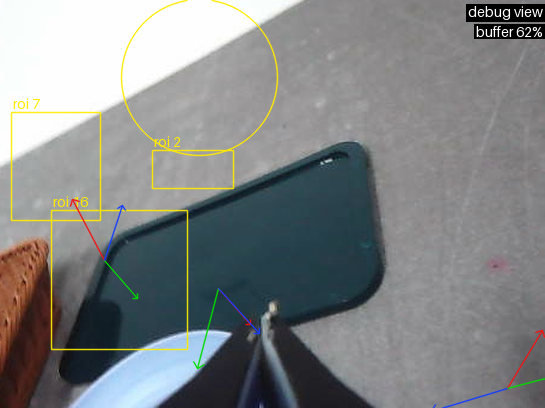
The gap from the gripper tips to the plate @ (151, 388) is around 25.5 centimeters.
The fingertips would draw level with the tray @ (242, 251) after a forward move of 27.1 centimeters.
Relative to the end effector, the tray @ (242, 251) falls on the left.
